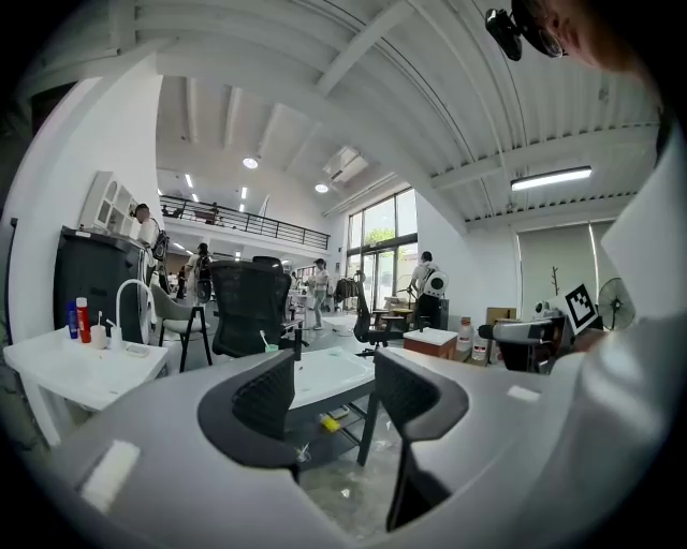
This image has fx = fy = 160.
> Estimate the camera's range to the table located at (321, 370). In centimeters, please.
Around 74.6cm.
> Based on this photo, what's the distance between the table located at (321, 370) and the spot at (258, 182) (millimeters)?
Roughly 7257mm.
